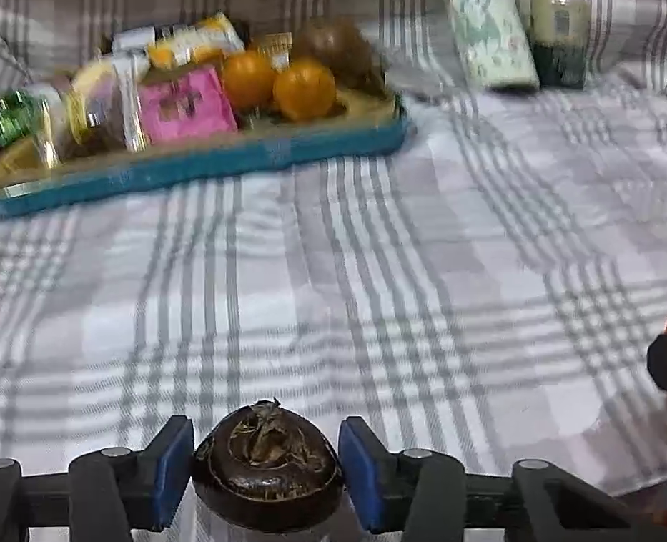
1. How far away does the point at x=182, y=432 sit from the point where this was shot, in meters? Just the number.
0.132
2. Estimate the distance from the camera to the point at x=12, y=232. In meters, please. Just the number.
0.293
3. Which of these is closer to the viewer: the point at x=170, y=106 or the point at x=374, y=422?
point at x=374, y=422
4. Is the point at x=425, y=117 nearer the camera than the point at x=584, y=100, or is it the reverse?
point at x=425, y=117
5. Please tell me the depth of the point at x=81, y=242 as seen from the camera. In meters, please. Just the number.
0.292
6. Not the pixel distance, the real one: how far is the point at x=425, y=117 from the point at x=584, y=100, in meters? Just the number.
0.179
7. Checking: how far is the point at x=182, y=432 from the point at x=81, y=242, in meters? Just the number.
0.202
